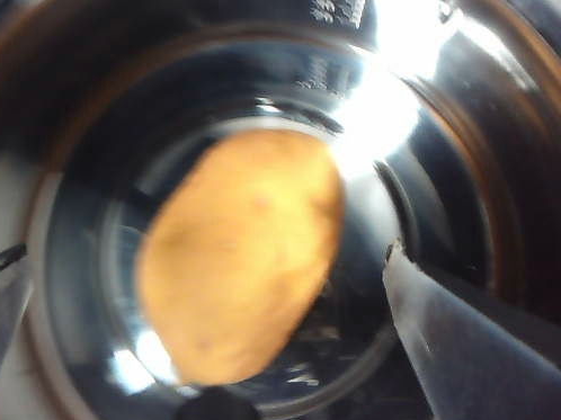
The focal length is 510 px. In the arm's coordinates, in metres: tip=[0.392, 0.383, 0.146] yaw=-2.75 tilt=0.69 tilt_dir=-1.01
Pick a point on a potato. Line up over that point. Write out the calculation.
Potato: pixel (240, 252)
Going straight down, the gripper lands at: (217, 266)
Gap right in the image ≈ 0.007 m
Gap up in the image ≈ 0.005 m
Image right, in the arm's axes = (cos(yaw), sin(yaw)) = (cos(-2.75), sin(-2.75)) = (-0.924, -0.382)
Image up, in the arm's axes = (-sin(yaw), cos(yaw)) = (0.382, -0.924)
Move = gap right × image right + gap up × image up = 0.007 × (-0.924, -0.382) + 0.005 × (0.382, -0.924) = (-0.005, -0.007) m
New position = tip + move = (0.392, 0.383) + (-0.005, -0.007) = (0.387, 0.376) m
Distance to move = √((-0.005)² + (-0.007)²) = 0.009 m
Lined up before the move (within 0.02 m)? 0.009 < 0.02, so yes
